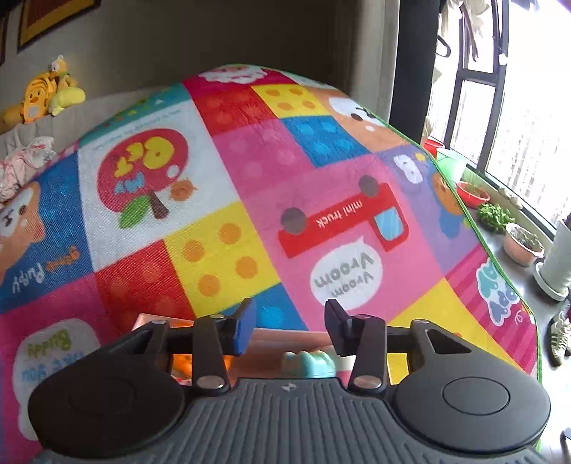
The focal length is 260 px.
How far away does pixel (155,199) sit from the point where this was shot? Approximately 28.4 cm.
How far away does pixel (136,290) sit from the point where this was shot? Approximately 25.3 cm.
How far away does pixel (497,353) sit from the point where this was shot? Approximately 24.2 cm.
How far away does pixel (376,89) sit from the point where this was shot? Approximately 47.8 cm.
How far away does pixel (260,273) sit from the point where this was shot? Approximately 27.9 cm.
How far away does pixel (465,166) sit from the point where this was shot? Approximately 206.5 cm.
